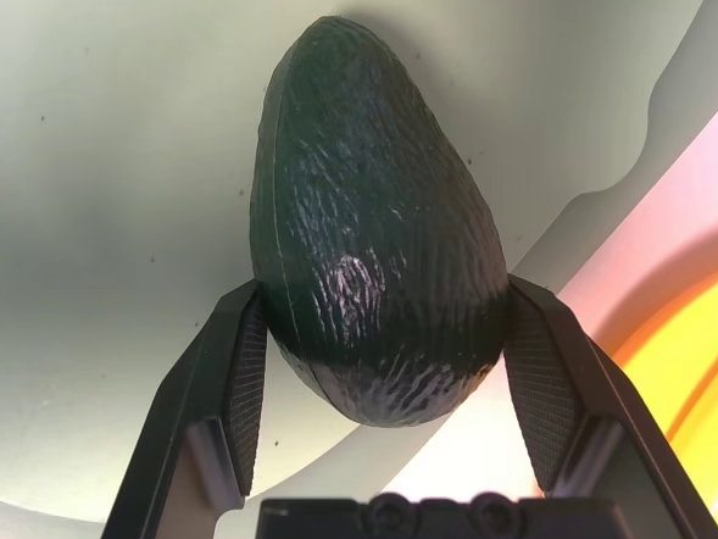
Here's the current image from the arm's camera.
How far back from the lens is the point at (393, 349) in centimetres? -> 9.8
How far does the point at (178, 231) lie from the point of view of this shot in centimetres? -> 13.6
the dark green avocado at (376, 274) further from lens than the point at (71, 289) -> no
Estimate how far from the lens the point at (178, 461) is. Report lengths in centimetres. -> 7.2
Range to the point at (373, 328) in centimetres? -> 9.7
Out of the point at (195, 439) and the point at (614, 173), which one is the farther away? -> point at (614, 173)
Find the real distance, not the image one, between the dark green avocado at (376, 274) and the point at (178, 231). Report lengths in centimetres. -> 7.0
Can you measure the point at (195, 439) to the point at (71, 289) in centimetres? -> 8.2
